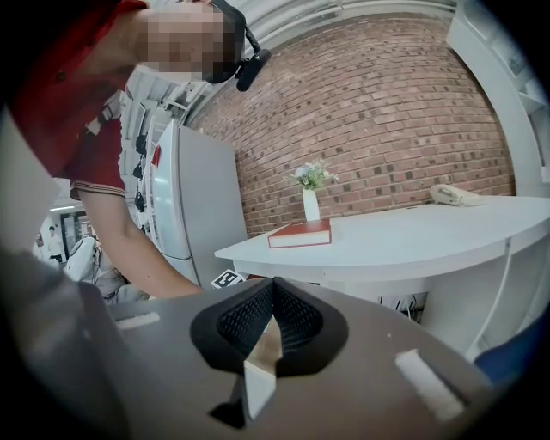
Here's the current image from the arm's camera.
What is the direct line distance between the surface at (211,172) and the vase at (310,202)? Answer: It's about 69.0 centimeters.
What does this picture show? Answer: A fisheye view from a gripper shows a person in a red shirt leaning in beside a white counter that holds a vase of flowers, a red book and a telephone, with a brick wall behind.
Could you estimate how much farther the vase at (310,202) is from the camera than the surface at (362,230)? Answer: Depth difference is 29.7 centimeters.
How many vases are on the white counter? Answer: There is one vase on the counter.
